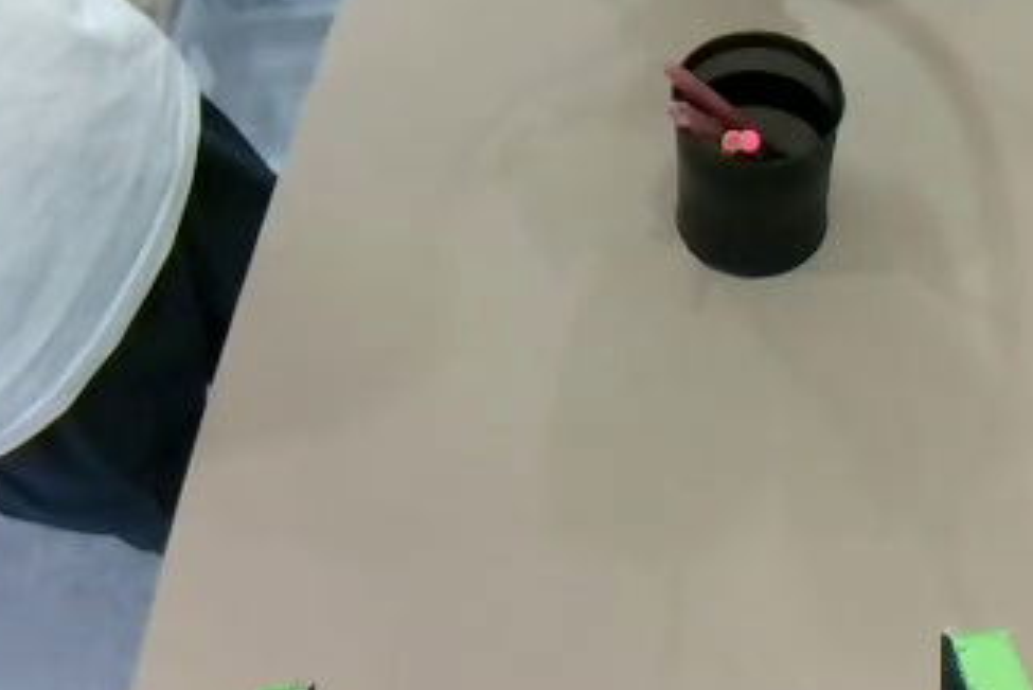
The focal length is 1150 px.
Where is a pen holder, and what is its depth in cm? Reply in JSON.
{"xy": [751, 211], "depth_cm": 55.0}
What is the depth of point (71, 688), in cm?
146.3
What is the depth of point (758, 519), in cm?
53.9
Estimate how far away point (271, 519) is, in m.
0.554
